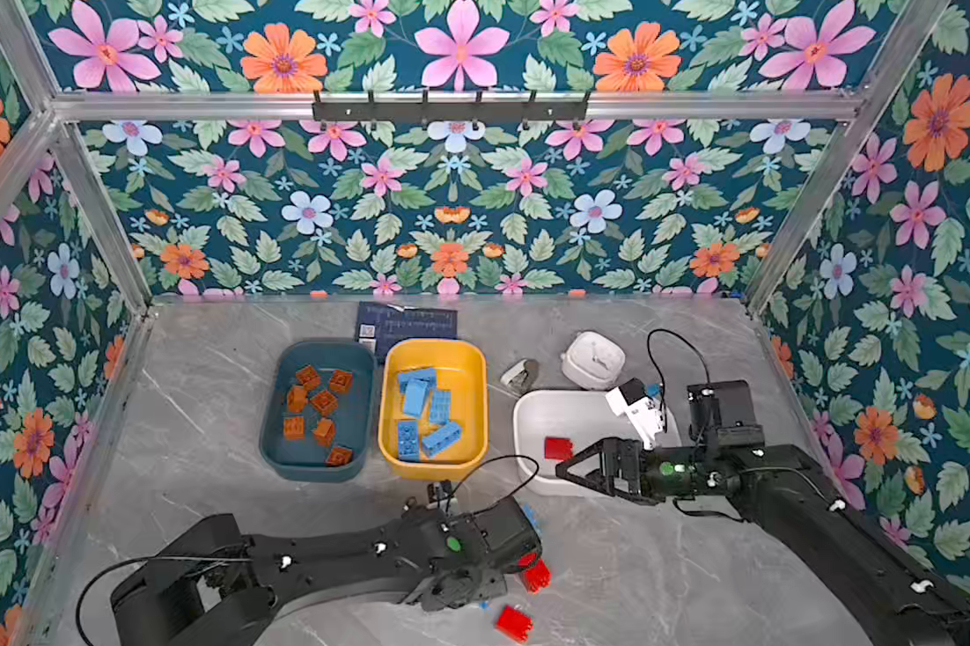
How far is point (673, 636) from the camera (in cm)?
84.1
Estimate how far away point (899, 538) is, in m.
0.92
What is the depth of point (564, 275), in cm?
122.2
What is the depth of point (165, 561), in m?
0.48
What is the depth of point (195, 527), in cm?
47.8
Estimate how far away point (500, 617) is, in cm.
84.7
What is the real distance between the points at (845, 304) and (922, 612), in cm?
71.7
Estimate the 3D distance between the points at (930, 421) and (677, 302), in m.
0.45
